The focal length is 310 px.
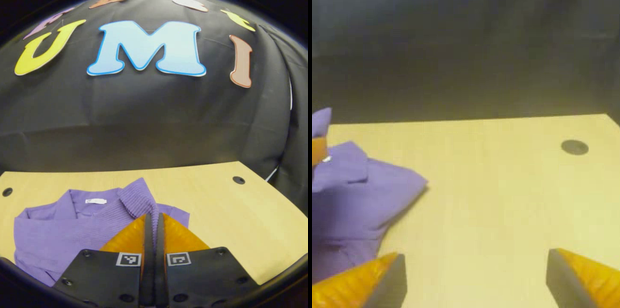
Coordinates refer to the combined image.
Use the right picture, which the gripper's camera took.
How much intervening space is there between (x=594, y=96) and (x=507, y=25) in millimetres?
270

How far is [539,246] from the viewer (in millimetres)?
339

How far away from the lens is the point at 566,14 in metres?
0.517

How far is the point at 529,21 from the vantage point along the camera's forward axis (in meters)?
0.527

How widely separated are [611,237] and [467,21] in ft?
1.584

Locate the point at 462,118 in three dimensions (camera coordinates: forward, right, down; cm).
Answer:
(65.2, -0.8, -8.8)

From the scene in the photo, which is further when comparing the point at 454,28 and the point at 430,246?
the point at 454,28

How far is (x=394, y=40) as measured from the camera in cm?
54.8

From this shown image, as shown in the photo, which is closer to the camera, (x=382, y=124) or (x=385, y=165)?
(x=385, y=165)

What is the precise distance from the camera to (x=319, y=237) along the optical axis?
349 mm

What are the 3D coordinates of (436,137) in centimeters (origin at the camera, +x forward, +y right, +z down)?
(59.5, -5.8, -3.7)

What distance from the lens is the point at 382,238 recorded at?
0.365 metres

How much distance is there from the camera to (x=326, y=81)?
59.9cm

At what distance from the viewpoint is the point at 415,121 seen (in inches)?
25.81

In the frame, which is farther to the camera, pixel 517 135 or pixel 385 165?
pixel 517 135

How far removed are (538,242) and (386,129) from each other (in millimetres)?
425

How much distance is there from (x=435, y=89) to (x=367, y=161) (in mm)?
227

